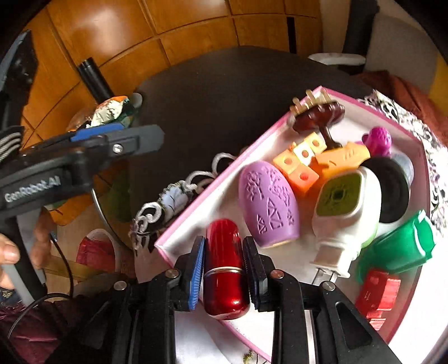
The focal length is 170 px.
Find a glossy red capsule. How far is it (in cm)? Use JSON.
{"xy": [226, 292], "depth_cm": 8.1}
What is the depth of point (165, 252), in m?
0.120
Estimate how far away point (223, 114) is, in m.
0.240
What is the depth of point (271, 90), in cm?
25.8
